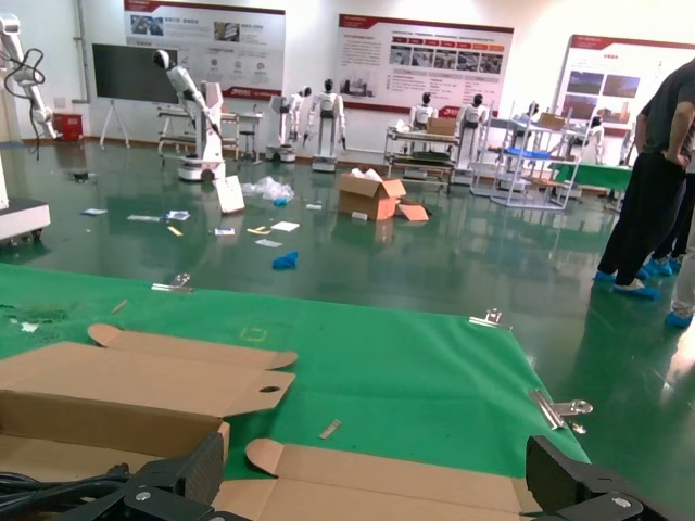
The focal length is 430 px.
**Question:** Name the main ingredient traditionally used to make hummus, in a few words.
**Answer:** Chickpeas

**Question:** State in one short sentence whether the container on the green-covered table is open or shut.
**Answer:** The container on the table is open.

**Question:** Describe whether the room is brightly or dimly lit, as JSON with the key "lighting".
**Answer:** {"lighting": "bright"}

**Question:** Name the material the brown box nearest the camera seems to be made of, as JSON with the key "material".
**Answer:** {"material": "cardboard"}

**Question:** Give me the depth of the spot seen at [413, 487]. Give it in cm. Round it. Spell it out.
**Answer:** forty-two centimetres

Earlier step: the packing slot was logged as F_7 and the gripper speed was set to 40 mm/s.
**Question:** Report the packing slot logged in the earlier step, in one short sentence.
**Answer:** The packing slot was logged as F_7.

